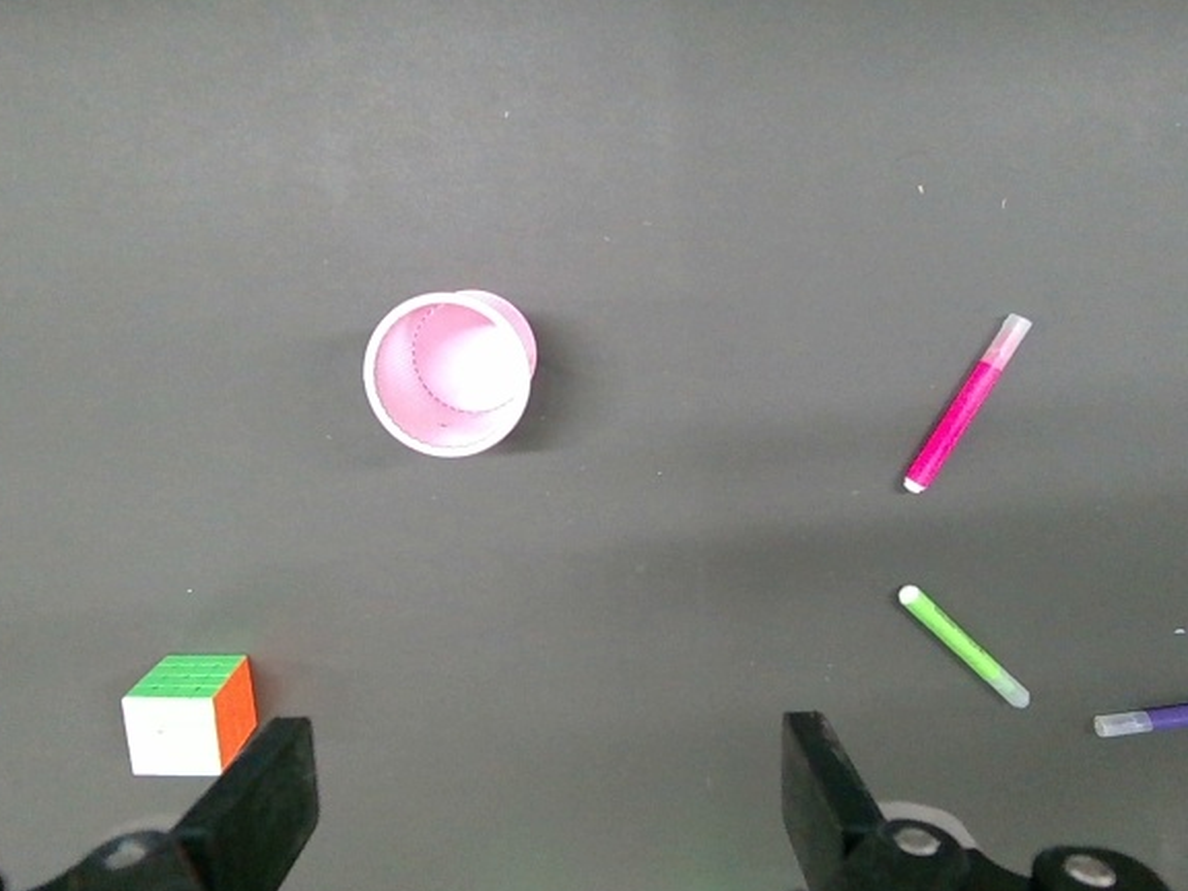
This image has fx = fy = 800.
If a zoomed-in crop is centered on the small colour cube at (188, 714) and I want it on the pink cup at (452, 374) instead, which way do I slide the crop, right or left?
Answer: Right.
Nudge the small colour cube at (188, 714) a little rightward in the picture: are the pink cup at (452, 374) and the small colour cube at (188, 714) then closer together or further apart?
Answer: Closer together.
